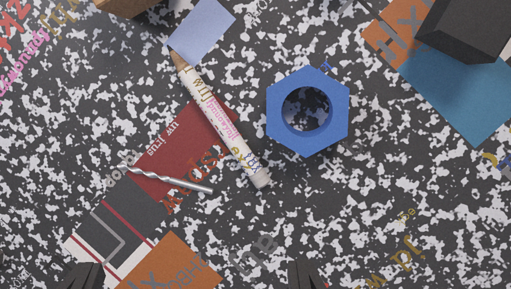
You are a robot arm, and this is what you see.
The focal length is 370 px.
(1) What's the distance to the nut near column 316, row 136 from the camera position? [mm] Leave out the unit.
Solution: 176
(2) How far back from the lens is the pen near column 220, row 120? [mm] Leave out the unit.
Solution: 192
(3) Depth of the cube near column 467, row 29 from the viewer? [mm] Leave out the unit.
Solution: 153
(4) What is the fingertip distance to point column 264, row 229? [mm] Leave out the unit.
Solution: 100
(5) Suppose you drive the end effector forward by 71 mm. Would you still come up short of point column 129, row 159? (Y/N)
Solution: Y
(6) Find which of the drill bit near column 168, row 179 and point column 349, row 277 is closer to the robot's fingertips.
Solution: drill bit near column 168, row 179
(7) Tell me which way, left or right, the TCP should go for the cube near column 467, row 29.
Solution: right
(8) Determine whether the nut near column 316, row 136 is positioned to the right of the gripper in the frame. (Y/N)
Solution: Y
